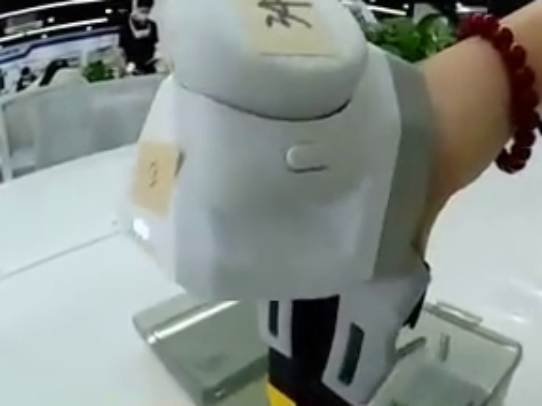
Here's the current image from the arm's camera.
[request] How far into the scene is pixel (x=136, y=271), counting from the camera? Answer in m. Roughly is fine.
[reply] 0.42
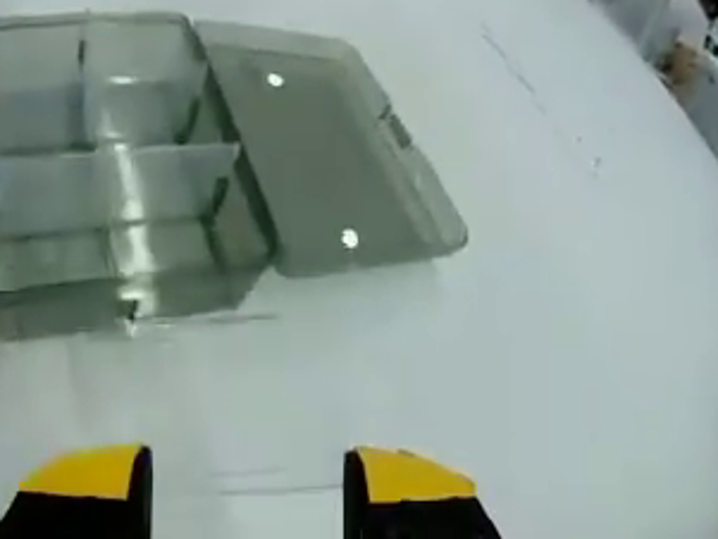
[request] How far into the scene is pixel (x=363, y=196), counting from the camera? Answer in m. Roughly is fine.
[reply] 0.26
